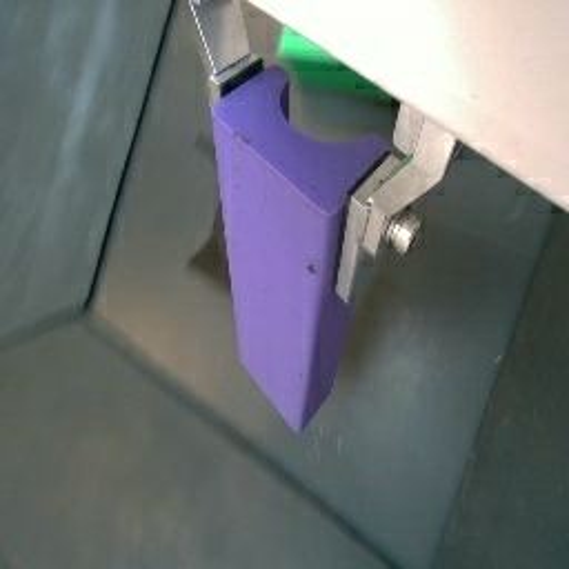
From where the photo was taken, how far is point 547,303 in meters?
0.280

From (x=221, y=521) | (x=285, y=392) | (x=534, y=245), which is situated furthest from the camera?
(x=221, y=521)

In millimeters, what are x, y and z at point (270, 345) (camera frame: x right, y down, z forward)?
(-4, 25, 189)

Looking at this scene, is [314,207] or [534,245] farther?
[534,245]

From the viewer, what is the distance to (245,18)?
0.439m

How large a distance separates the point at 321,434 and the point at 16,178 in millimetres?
462

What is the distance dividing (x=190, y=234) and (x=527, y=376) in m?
0.375

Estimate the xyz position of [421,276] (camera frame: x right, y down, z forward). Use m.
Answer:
(0.141, -0.006, 0.339)

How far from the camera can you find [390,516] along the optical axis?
0.335m

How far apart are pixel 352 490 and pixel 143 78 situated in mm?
476

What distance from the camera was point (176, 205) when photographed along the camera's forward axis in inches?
18.11

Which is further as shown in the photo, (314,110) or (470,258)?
(314,110)

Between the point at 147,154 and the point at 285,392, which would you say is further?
the point at 147,154

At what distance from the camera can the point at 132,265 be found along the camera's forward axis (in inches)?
19.01

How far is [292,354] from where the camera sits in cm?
17.4

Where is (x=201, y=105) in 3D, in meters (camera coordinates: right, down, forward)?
(-0.101, -0.177, 0.456)

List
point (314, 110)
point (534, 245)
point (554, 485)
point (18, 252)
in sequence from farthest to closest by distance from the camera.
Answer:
point (18, 252) > point (314, 110) > point (534, 245) > point (554, 485)

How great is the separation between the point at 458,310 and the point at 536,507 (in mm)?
129

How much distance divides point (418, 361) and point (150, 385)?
318mm

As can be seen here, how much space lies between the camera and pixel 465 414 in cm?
31.6

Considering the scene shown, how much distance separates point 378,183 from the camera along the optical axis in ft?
0.342

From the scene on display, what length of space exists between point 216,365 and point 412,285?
23.3cm

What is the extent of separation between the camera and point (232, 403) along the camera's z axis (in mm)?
409
